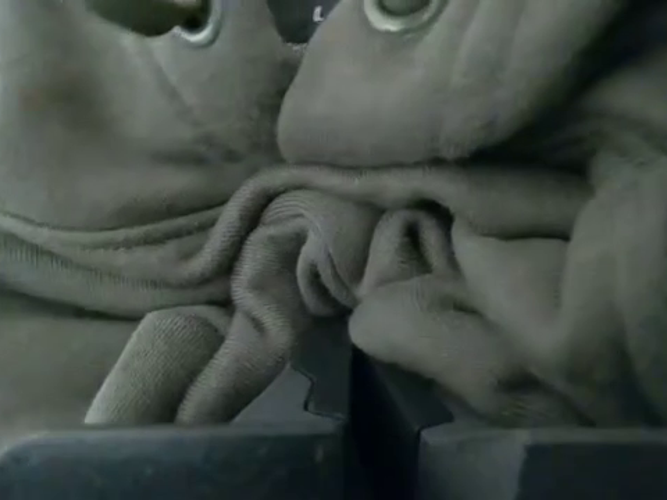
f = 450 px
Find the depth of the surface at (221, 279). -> Estimated at 0.11 meters.
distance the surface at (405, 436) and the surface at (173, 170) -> Around 0.08 meters, point to point.
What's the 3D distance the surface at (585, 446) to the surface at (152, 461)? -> About 0.03 meters, straight-line.
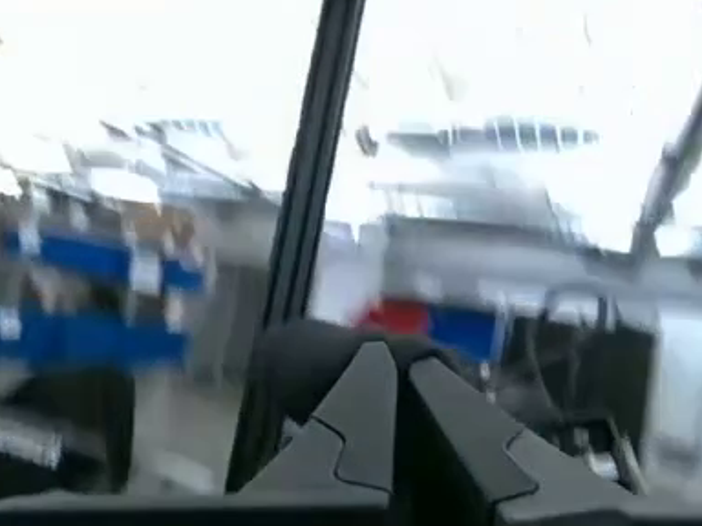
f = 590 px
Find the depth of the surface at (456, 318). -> Estimated at 4.43 meters.
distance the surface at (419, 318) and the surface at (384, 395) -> Around 4.45 meters, point to point.
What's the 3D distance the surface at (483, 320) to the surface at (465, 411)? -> About 4.44 meters, straight-line.
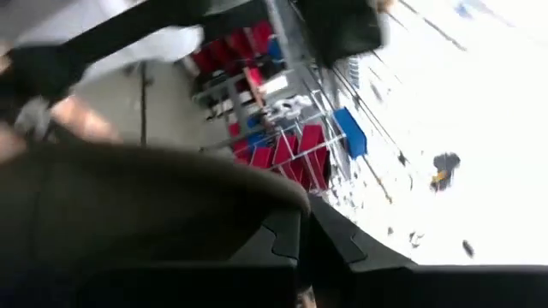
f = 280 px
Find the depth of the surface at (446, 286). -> Estimated at 0.04 meters.
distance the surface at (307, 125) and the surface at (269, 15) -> Around 2.30 meters, point to point.
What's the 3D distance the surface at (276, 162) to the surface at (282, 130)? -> About 0.49 meters, straight-line.
